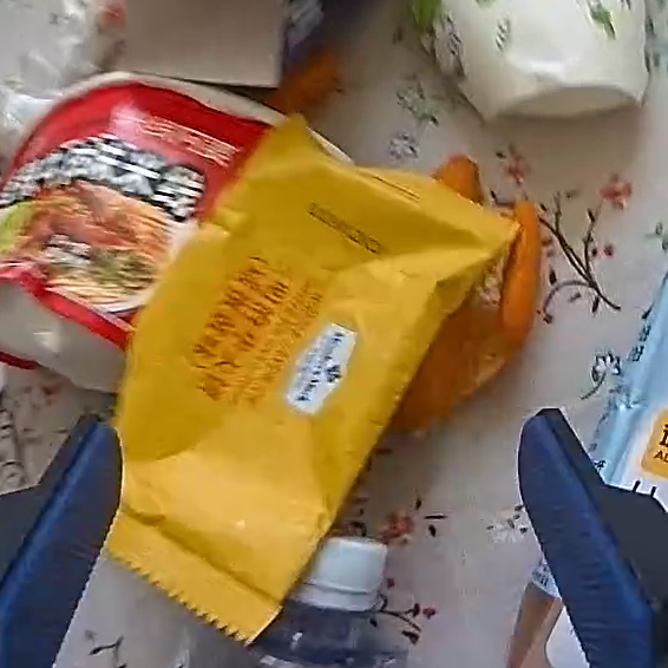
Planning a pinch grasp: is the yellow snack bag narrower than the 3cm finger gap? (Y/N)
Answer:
N.
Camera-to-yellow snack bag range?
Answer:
18.4cm.
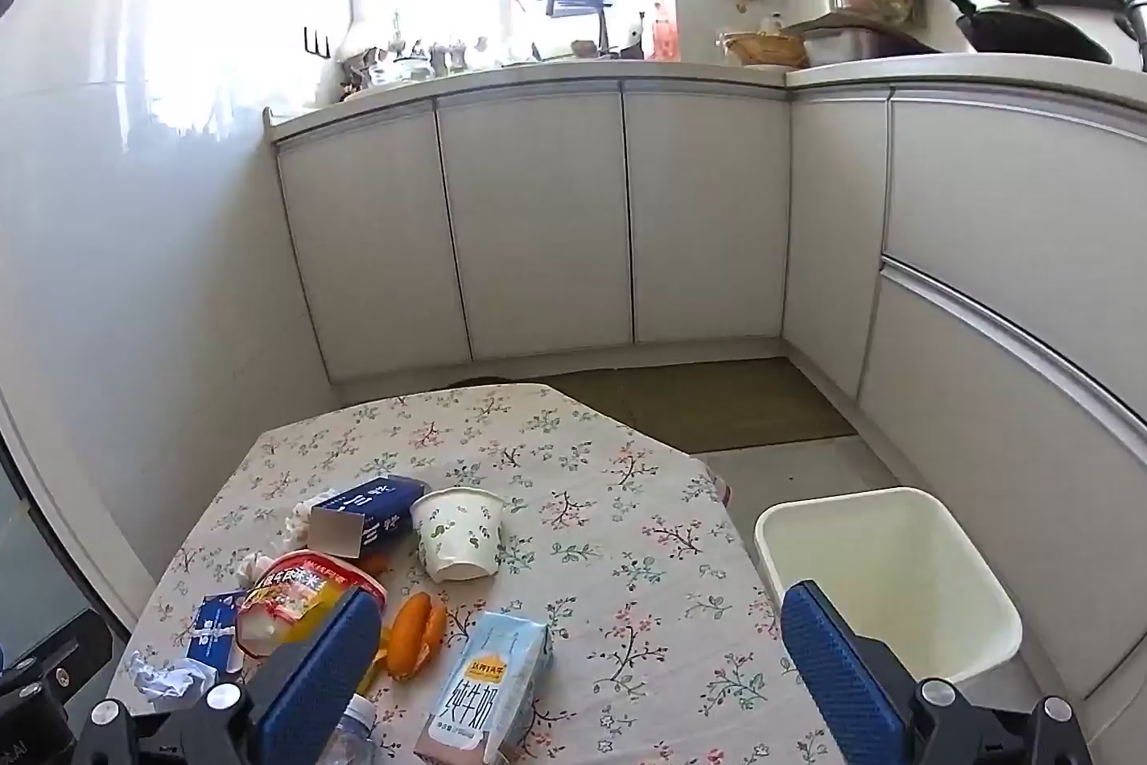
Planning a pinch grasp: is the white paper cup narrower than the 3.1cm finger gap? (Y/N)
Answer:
N.
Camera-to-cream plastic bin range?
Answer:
46.2cm.
